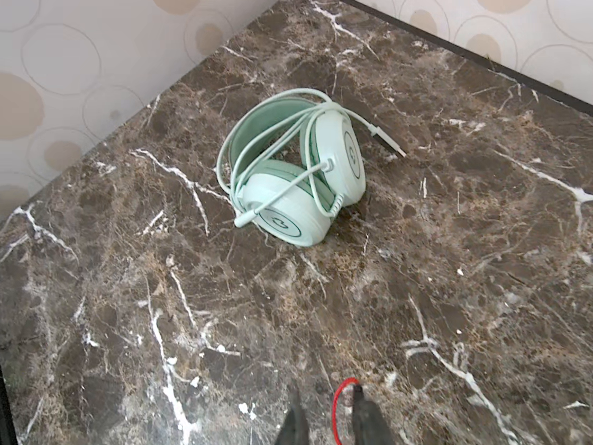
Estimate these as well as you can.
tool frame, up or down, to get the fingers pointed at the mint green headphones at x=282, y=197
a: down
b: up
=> a
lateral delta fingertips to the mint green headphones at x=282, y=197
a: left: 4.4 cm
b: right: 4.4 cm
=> a
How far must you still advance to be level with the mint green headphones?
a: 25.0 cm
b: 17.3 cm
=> a
